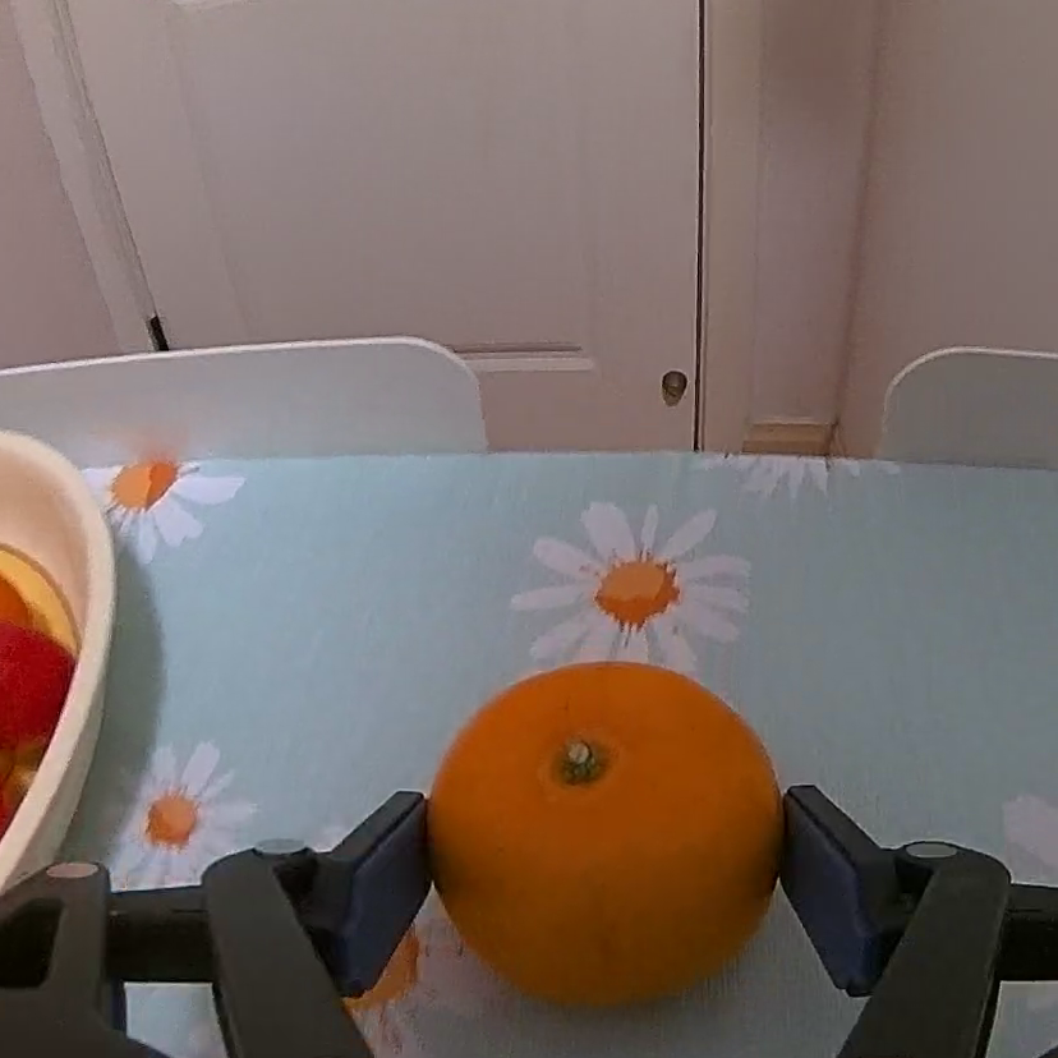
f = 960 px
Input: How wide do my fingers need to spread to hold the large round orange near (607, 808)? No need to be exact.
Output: 5 cm
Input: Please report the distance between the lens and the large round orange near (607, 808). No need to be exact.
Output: 13 cm
